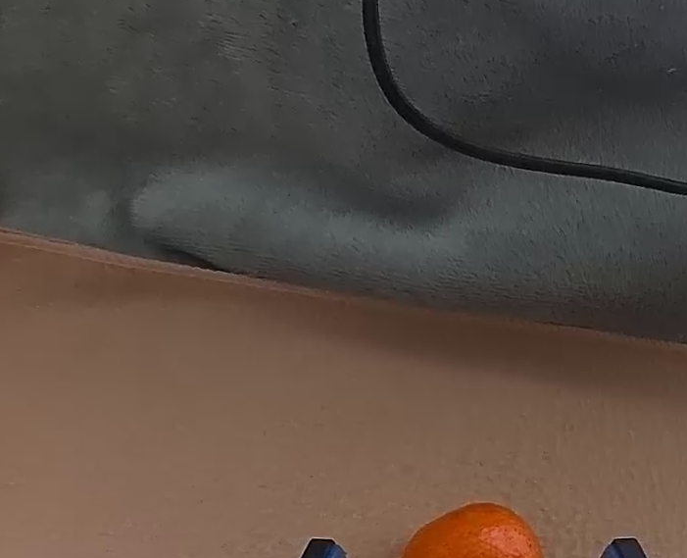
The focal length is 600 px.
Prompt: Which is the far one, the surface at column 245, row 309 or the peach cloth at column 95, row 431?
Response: the surface at column 245, row 309

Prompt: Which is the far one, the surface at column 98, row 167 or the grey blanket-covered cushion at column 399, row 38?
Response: the surface at column 98, row 167

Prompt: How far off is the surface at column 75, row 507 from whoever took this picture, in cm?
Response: 14.9 cm

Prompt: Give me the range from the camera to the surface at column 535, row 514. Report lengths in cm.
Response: 16.9 cm

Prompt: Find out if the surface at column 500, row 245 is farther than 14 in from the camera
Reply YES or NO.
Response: NO

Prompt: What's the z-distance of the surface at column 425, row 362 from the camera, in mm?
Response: 214 mm

